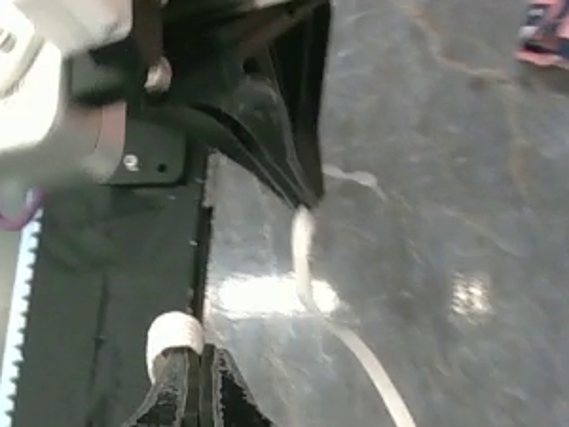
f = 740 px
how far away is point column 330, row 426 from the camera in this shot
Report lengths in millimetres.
413 mm
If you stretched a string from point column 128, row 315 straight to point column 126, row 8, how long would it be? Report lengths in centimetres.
33.8 cm
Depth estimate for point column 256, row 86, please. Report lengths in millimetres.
210 mm
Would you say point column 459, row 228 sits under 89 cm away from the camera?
yes
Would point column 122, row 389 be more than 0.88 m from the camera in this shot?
no
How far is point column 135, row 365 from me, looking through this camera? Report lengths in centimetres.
44.8 cm
